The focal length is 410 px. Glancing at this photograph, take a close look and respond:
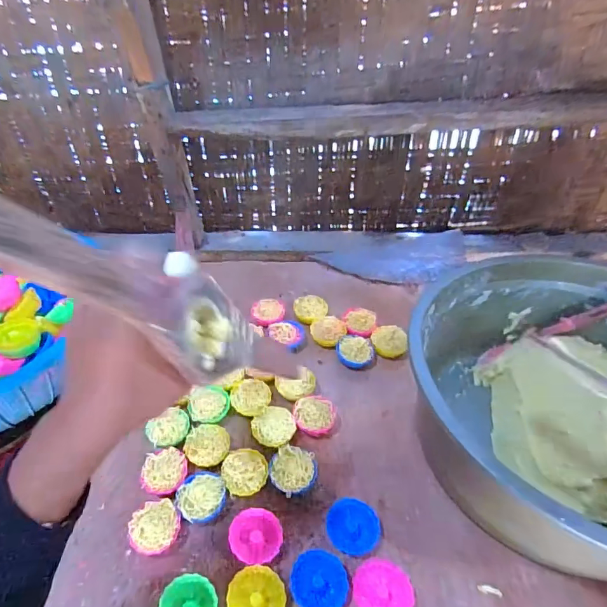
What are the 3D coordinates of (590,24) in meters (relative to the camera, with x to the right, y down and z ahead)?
(0.467, -0.456, 0.767)

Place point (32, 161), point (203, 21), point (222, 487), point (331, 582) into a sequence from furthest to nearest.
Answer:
point (32, 161) → point (203, 21) → point (222, 487) → point (331, 582)

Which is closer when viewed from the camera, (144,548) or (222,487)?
(144,548)

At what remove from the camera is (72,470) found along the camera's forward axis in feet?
0.75

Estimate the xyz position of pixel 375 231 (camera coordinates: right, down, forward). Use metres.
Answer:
(0.164, -0.166, 1.012)

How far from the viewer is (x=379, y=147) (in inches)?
35.57

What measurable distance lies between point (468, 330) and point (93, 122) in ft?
2.79

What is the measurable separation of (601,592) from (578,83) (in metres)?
0.80

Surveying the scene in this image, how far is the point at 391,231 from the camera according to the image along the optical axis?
1011mm

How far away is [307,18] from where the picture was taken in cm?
79.8

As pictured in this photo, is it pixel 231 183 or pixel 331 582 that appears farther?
pixel 231 183

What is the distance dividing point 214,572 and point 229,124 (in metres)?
0.75

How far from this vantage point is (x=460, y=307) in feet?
2.10

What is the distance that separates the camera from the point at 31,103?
82.0cm

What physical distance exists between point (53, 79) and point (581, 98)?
3.295 ft

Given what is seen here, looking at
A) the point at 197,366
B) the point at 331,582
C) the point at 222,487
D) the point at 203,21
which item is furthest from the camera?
the point at 203,21

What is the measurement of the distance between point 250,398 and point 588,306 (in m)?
0.51

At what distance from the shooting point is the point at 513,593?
0.45 metres

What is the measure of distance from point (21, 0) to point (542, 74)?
37.30 inches

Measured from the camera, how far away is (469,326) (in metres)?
0.67

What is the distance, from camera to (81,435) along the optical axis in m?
0.23

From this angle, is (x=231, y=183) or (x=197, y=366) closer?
(x=197, y=366)

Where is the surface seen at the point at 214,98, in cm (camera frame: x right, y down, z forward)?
(-19.1, -42.0, 86.3)
